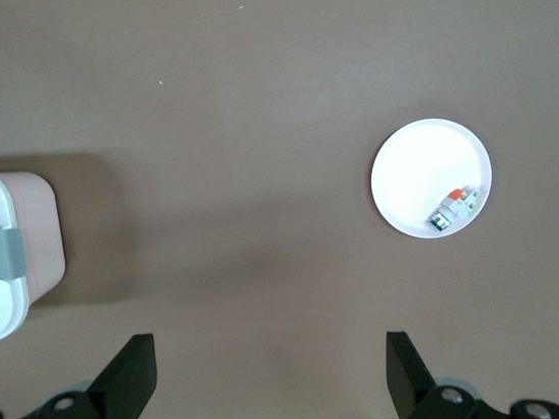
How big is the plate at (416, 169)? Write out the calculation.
Actual span ~ 18.6 cm
Edges: (377, 205), (486, 151)
Apparent span = sqrt((486 - 377)**2 + (205 - 151)**2) = 122 px
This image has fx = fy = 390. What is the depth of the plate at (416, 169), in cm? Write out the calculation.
Depth = focal length * actual span / apparent span = 390 * 18.6 / 122 = 59.5 cm
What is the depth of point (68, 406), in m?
0.102
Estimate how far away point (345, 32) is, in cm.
58.9
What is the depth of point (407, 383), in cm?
11.9
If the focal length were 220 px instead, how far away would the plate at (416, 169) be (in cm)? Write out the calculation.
Depth = focal length * actual span / apparent span = 220 * 18.6 / 122 = 33.5 cm
